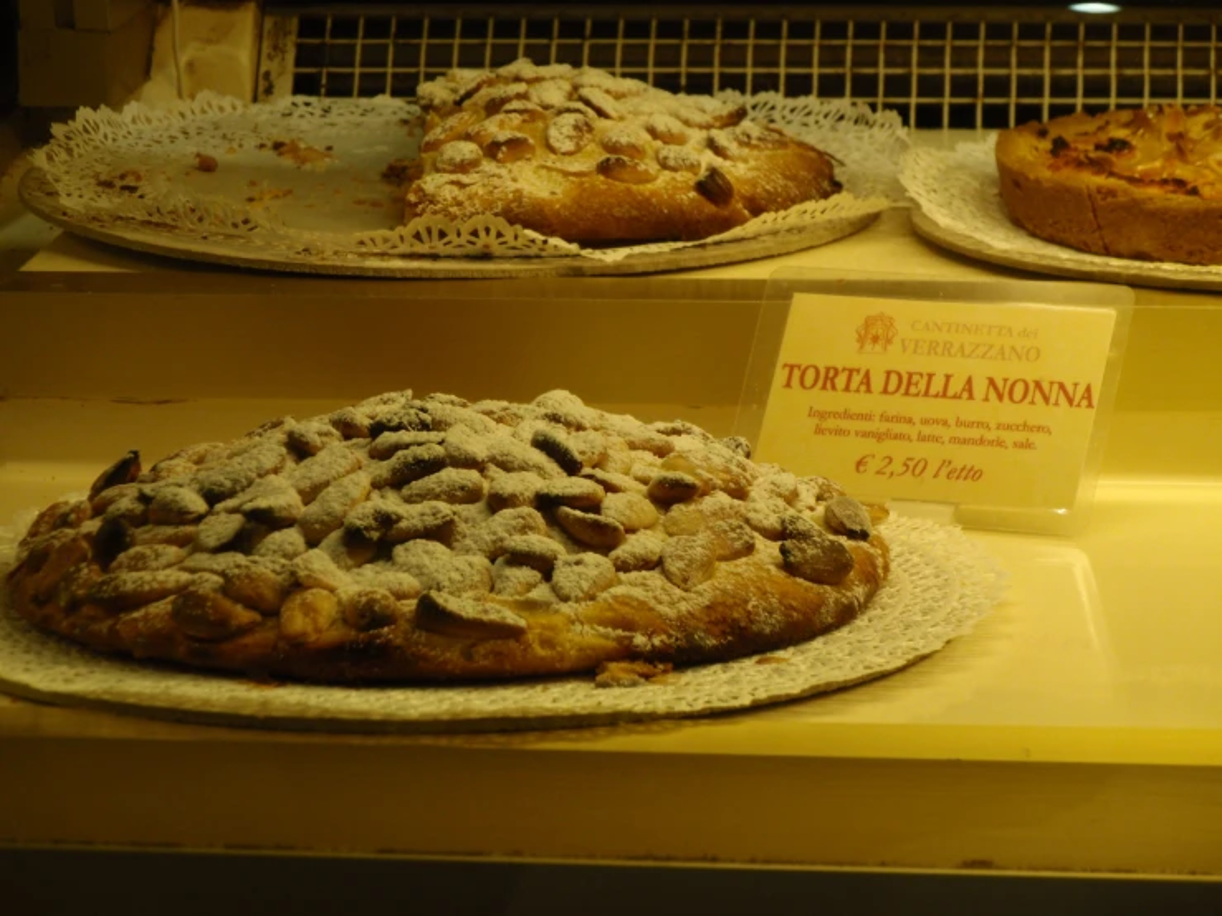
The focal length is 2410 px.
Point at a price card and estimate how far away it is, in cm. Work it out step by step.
Location: (941, 394)
Endpoints: (749, 384), (1110, 400)
Apparent span = √((1110 - 749)² + (400 - 384)²) = 361 px
Actual span ≈ 11.4 cm
Depth = focal length × actual span / apparent span = 2410 × 11.4 / 361 = 76.1 cm
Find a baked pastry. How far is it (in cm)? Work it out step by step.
Location: (452, 551)
Endpoints: (22, 558), (882, 544)
Apparent span = √((882 - 22)² + (558 - 544)²) = 860 px
Actual span ≈ 23.0 cm
Depth = focal length × actual span / apparent span = 2410 × 23.0 / 860 = 64.5 cm
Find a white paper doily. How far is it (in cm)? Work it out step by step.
Location: (353, 199)
Endpoints: (28, 186), (902, 192)
Apparent span = √((902 - 28)² + (192 - 186)²) = 874 px
Actual span ≈ 34.9 cm
Depth = focal length × actual span / apparent span = 2410 × 34.9 / 874 = 96.2 cm
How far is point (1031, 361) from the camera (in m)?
0.761
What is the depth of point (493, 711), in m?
0.600
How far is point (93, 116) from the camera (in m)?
1.013
